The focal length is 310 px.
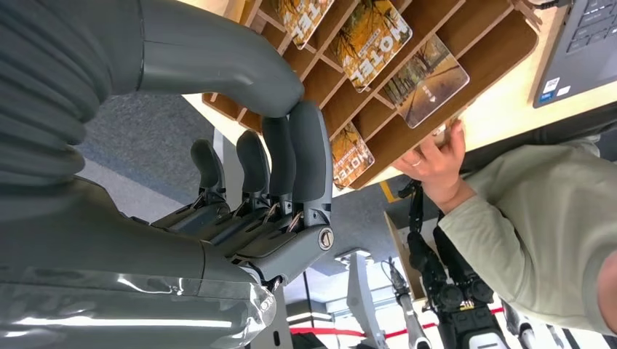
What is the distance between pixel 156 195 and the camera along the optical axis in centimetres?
192.9

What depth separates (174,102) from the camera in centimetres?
138.2

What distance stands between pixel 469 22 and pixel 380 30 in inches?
2.33

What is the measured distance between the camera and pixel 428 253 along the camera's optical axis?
6.076 ft

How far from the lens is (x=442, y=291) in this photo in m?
1.629

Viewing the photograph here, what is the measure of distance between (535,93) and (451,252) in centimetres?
159.0

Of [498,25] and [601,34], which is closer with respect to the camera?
[498,25]

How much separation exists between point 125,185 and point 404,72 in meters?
1.905

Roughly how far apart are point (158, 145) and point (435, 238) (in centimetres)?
170.0

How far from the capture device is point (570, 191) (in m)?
0.651

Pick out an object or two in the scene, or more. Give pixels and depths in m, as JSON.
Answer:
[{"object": "cards", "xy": [371, 41], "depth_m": 0.211}]

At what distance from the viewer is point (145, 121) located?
1.445 m

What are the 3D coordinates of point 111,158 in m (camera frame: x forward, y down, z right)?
(1.609, -0.105, -1.013)

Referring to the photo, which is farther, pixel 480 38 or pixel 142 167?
pixel 142 167

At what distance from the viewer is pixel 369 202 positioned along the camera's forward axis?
2.302m

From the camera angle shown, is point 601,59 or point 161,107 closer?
point 601,59

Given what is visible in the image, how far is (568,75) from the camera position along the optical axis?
41.0 cm

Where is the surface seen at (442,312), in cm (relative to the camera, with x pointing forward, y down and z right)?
(158.7, 68.4, 69.0)
